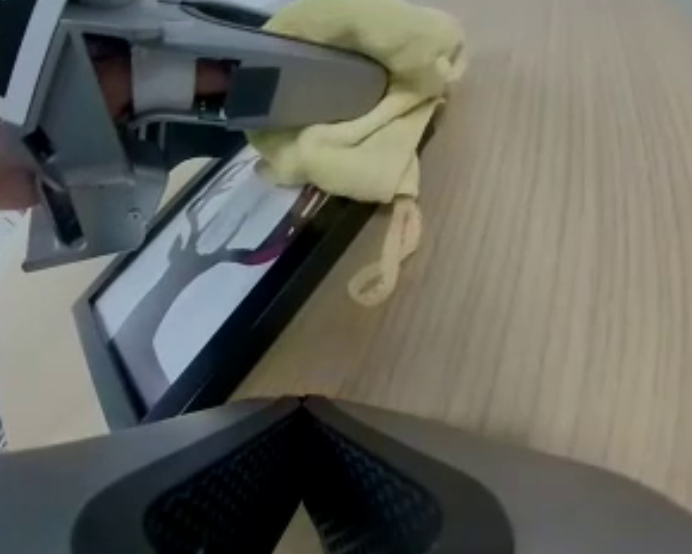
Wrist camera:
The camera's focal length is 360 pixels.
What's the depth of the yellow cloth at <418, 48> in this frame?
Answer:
Somewhere near 13 cm.
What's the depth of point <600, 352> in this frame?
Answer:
Somewhere near 9 cm.
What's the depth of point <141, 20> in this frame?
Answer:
Somewhere near 8 cm.
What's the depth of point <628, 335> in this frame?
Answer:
Somewhere near 9 cm.
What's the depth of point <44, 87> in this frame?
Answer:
Somewhere near 7 cm.
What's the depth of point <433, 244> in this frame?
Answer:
Somewhere near 14 cm.
